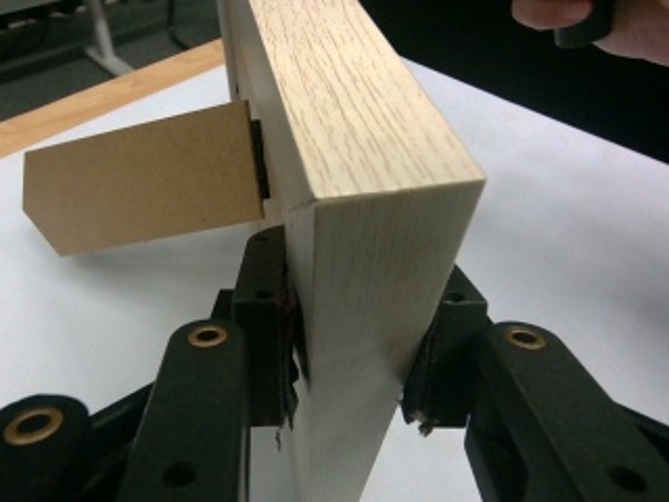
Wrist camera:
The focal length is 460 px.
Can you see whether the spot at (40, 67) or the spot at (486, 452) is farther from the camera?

the spot at (40, 67)

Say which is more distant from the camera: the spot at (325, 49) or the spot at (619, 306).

the spot at (619, 306)

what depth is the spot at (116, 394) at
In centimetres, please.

22.8 centimetres

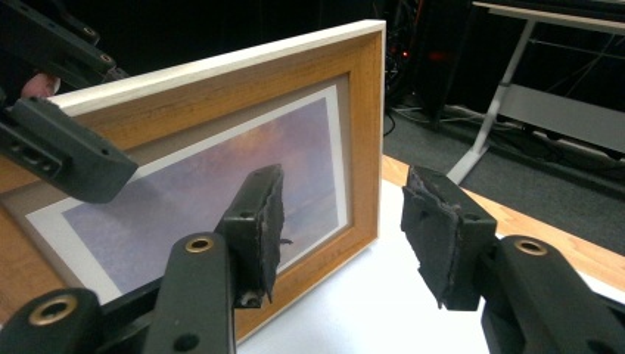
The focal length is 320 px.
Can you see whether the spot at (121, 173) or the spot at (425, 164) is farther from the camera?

the spot at (425, 164)

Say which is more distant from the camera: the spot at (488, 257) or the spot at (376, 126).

the spot at (376, 126)

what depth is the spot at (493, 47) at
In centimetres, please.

166.3 centimetres

